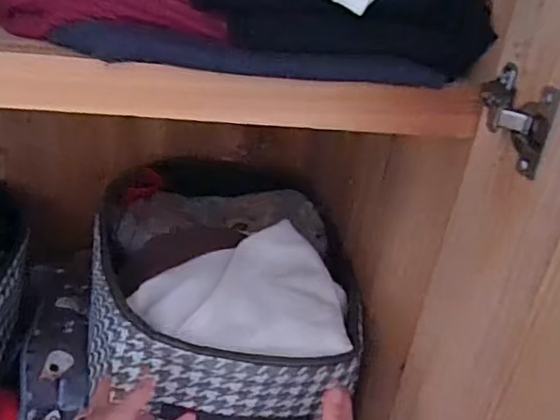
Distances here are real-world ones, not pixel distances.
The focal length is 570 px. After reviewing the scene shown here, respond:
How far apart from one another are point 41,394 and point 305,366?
335 millimetres

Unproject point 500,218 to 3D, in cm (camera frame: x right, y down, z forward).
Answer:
(15.0, 0.6, 39.2)

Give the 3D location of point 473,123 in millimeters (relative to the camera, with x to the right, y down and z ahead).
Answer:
(151, -67, 449)

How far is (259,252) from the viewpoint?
0.665m

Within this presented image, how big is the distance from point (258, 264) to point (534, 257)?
34.5 cm

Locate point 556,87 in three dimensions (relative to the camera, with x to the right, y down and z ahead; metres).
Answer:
(0.164, -0.073, 0.342)

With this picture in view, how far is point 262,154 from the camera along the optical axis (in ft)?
3.079

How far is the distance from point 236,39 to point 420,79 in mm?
137

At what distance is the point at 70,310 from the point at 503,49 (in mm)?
652

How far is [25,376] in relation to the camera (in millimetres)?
690

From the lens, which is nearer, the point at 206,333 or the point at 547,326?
the point at 547,326

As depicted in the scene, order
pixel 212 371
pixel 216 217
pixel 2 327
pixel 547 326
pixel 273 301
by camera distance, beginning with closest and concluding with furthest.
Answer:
pixel 547 326 < pixel 212 371 < pixel 273 301 < pixel 2 327 < pixel 216 217

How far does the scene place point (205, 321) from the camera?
58.8cm

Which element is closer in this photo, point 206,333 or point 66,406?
point 206,333

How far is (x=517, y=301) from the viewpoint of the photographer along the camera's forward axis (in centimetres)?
38.0

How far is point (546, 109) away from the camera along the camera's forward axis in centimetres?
34.9

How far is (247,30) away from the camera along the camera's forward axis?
40.4 centimetres

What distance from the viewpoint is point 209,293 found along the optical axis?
0.615 meters

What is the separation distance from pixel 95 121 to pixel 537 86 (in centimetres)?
73.6

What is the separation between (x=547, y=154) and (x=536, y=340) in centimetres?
12.0

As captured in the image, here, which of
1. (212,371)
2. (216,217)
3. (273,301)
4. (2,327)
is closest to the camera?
(212,371)

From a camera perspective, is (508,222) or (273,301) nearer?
(508,222)

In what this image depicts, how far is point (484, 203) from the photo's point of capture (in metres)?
0.419
